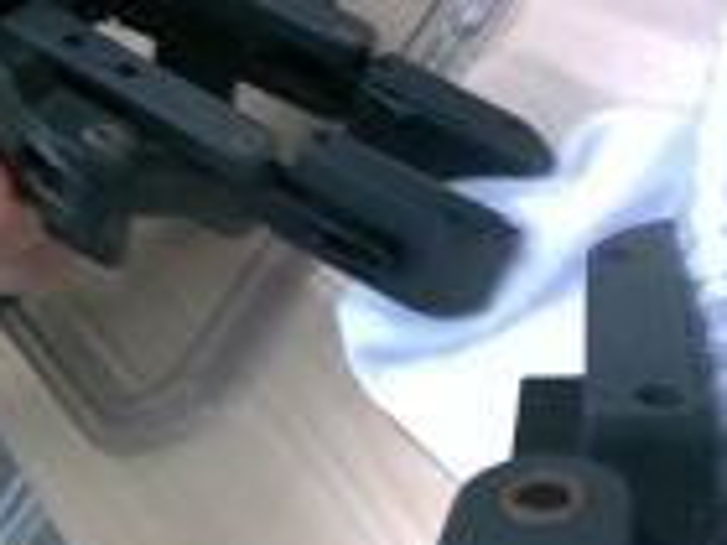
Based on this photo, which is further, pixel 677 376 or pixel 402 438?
pixel 402 438

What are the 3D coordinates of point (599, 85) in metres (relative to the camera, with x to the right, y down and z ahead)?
(0.049, -0.039, 0.230)

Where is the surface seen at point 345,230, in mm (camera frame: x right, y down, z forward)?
(-2, -7, 198)

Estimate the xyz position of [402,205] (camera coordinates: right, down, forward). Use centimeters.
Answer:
(0.7, -1.1, 19.4)

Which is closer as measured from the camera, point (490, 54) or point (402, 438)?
point (402, 438)

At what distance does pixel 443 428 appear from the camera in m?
0.20

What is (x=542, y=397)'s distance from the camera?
0.09m

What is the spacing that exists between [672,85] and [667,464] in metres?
0.16

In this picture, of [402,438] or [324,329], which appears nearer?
[402,438]

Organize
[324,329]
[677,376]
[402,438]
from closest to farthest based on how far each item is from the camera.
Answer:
[677,376]
[402,438]
[324,329]

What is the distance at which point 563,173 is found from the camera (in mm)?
204

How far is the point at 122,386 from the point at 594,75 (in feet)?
0.45

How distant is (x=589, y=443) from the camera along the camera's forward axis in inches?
3.03

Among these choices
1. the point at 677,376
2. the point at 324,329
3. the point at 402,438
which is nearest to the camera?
the point at 677,376

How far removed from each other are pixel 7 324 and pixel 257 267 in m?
0.09

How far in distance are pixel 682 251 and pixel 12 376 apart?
25.7 cm

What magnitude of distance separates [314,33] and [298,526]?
0.324ft

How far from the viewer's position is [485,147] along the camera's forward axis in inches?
8.36

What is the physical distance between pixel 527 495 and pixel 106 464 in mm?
231

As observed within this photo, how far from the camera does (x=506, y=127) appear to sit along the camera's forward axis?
215 mm

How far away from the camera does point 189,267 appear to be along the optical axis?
295 mm

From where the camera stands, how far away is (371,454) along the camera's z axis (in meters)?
0.23

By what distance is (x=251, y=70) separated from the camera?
0.769 feet
